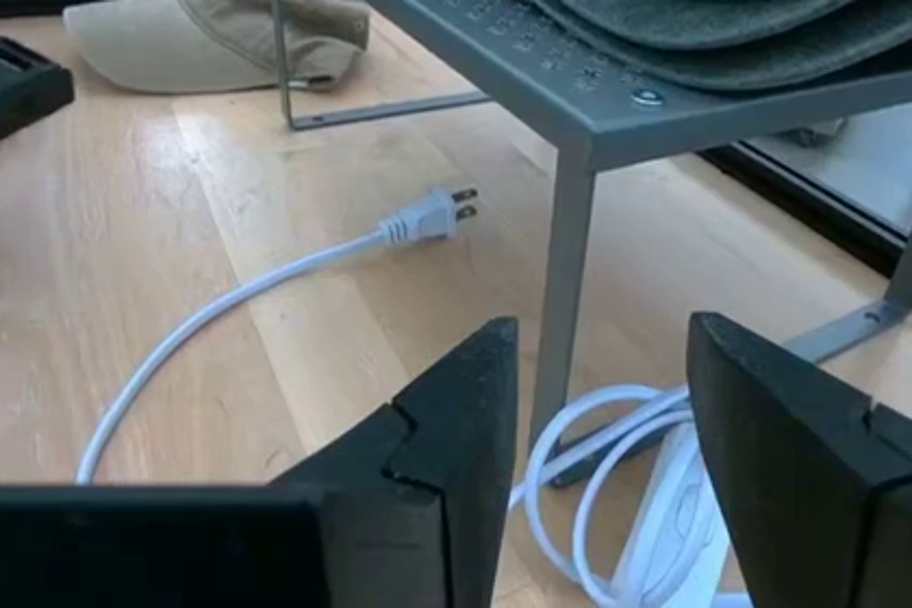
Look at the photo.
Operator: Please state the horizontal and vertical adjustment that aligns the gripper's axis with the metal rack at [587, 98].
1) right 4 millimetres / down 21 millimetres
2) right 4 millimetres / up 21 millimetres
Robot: 2
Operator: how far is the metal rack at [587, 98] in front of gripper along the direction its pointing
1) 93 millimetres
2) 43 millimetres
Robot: 1
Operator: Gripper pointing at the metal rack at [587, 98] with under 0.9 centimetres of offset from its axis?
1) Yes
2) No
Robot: 2
